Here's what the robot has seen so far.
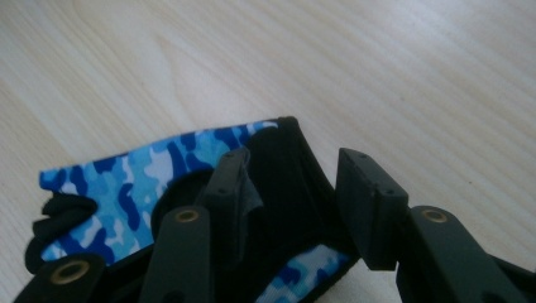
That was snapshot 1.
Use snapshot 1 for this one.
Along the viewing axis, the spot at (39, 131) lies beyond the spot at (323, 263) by 37mm.
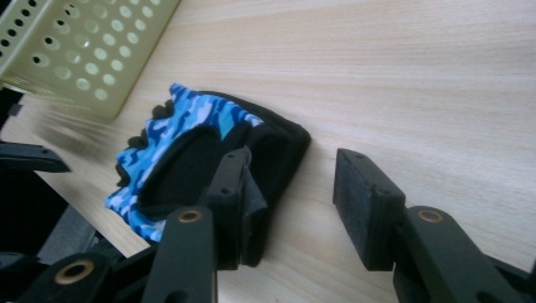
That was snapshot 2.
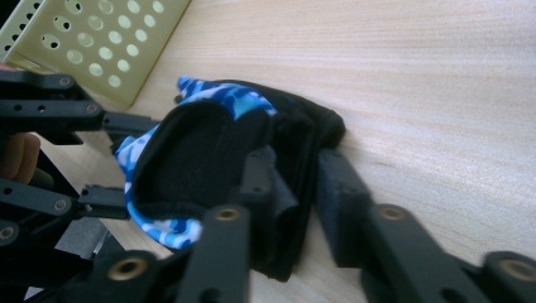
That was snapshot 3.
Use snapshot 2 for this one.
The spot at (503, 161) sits 95mm from the camera.
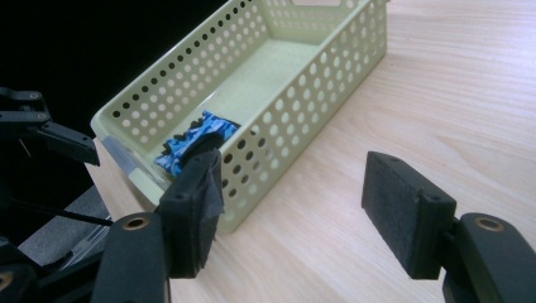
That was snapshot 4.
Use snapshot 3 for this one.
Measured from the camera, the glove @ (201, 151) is 109mm away.
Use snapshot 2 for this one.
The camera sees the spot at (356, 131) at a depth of 128mm.
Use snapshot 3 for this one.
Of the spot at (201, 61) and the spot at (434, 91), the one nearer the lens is the spot at (434, 91).
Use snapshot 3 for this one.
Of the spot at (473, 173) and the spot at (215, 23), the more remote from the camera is the spot at (215, 23).
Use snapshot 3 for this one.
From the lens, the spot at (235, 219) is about 65mm away.
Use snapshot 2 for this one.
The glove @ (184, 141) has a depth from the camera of 147mm.
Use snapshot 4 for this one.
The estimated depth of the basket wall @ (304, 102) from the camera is 235mm.
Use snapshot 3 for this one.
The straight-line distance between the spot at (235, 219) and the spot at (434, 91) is 89mm.
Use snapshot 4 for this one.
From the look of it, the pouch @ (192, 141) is 317mm from the camera.
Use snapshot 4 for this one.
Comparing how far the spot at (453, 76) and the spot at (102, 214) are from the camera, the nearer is the spot at (453, 76).
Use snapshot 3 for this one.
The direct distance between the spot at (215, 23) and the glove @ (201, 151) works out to 148mm.
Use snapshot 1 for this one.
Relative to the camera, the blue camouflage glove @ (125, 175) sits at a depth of 102mm.
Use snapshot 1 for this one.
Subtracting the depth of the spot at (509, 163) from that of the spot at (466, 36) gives 25mm.
